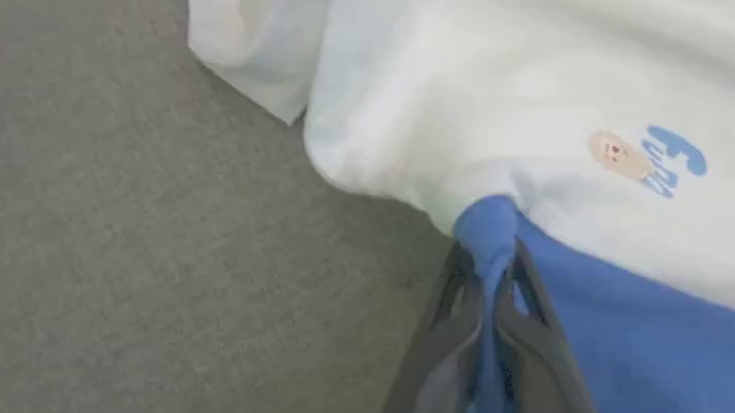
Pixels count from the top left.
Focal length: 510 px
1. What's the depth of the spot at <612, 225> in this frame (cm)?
13.8 cm
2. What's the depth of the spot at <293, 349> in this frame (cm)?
14.5 cm
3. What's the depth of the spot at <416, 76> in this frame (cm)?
16.0 cm
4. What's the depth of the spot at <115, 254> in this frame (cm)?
15.8 cm
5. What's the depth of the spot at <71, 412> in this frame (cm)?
14.7 cm
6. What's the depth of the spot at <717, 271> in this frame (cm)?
13.6 cm
